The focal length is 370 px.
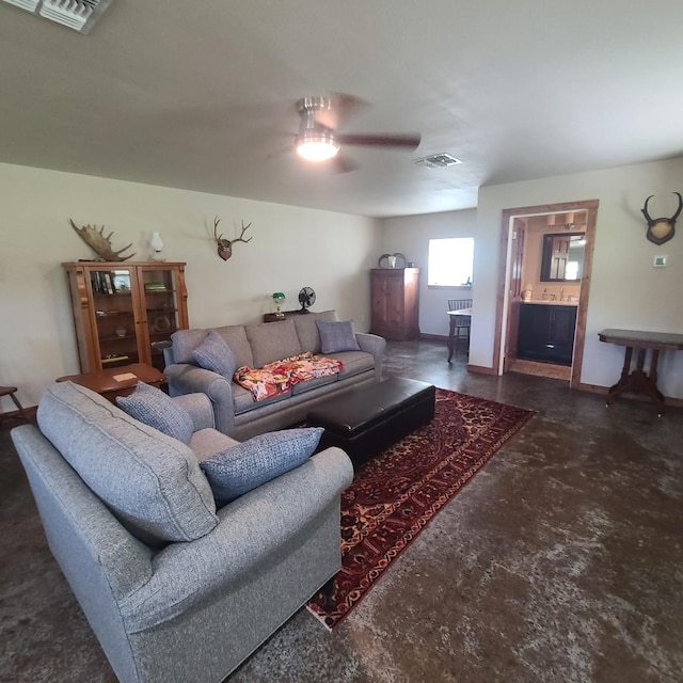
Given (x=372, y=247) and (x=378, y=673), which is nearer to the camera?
(x=378, y=673)

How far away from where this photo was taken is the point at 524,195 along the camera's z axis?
4551 mm

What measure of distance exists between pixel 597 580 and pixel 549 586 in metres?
0.25

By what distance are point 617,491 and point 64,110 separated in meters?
4.32

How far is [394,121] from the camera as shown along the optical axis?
258 cm

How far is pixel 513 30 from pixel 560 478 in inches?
104

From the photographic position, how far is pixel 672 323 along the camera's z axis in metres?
3.86

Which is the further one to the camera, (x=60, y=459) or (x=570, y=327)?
(x=570, y=327)

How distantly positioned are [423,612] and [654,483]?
2025 millimetres

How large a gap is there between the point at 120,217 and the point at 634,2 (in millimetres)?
4566

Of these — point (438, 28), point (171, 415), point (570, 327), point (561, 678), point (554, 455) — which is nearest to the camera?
point (561, 678)

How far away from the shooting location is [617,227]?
4023mm

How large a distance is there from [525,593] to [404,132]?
296 cm

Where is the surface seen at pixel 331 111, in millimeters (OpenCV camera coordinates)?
(-65, -1466, 2373)

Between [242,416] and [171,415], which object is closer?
[171,415]

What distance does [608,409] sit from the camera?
3857 millimetres

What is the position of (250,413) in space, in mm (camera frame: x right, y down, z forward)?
(-753, 594, 3070)

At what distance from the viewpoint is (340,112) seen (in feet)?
7.84

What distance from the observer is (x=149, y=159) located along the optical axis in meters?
3.38

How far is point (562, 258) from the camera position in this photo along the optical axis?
5.88m

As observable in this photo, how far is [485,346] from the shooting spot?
5.14 m

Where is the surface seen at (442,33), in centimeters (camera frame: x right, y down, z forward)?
(44, -136, 164)

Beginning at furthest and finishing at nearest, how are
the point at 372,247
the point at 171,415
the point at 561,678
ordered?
1. the point at 372,247
2. the point at 171,415
3. the point at 561,678
